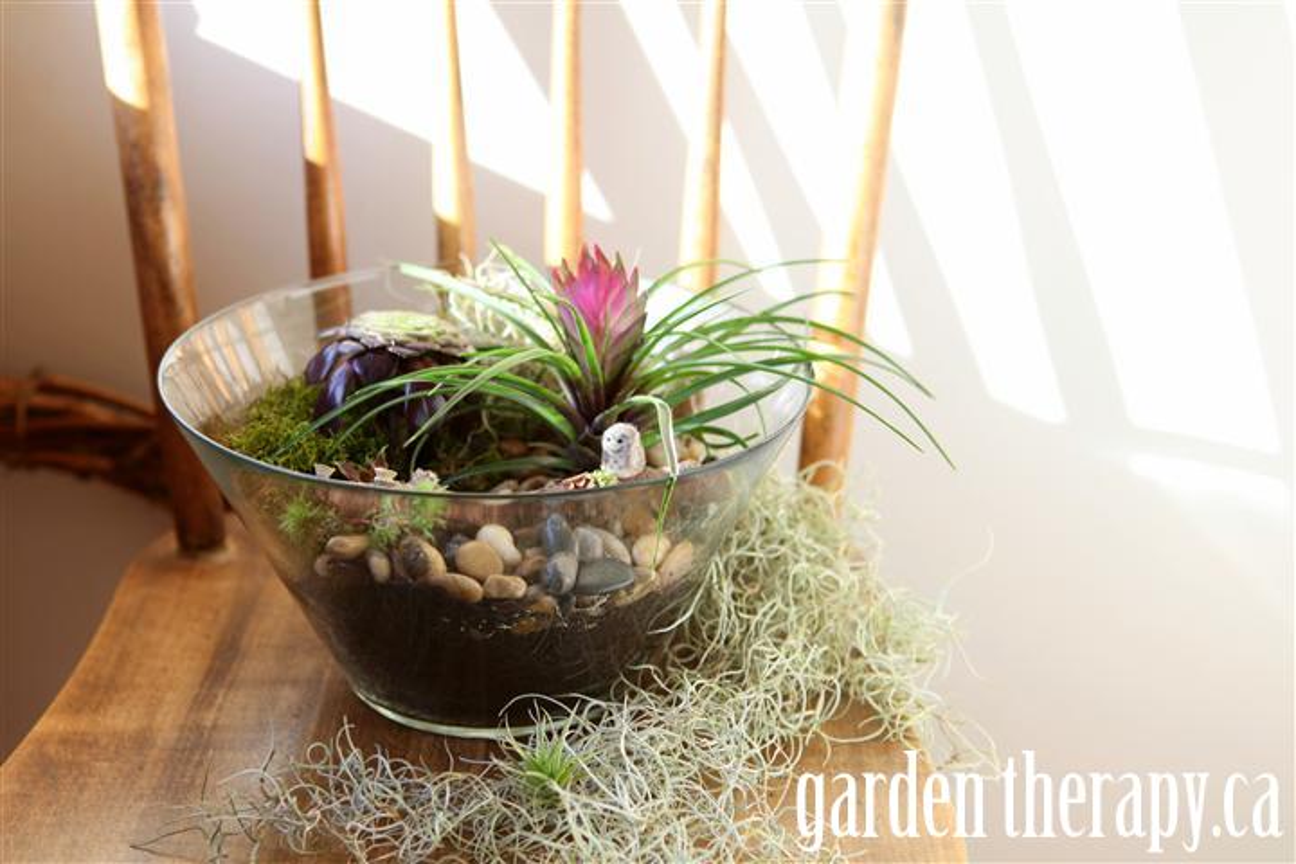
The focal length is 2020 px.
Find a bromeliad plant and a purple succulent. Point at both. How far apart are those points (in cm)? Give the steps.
Bromeliad plant: at (589, 364), depth ~ 89.8 cm
Purple succulent: at (384, 362), depth ~ 91.1 cm
Difference in the image plane ~ 9.3 cm
Depth difference = 91.1 - 89.8 = 1.3 cm
Distance = sqrt(difference in the image plane**2 + depth difference**2) = sqrt(9.3**2 + 1.3**2) = 9.4 cm
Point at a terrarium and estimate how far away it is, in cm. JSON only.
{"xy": [494, 463], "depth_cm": 91.5}
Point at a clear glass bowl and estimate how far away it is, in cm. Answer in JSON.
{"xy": [407, 593], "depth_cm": 85.9}
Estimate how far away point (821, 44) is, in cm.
111.5
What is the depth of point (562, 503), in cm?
83.2
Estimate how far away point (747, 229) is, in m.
1.172
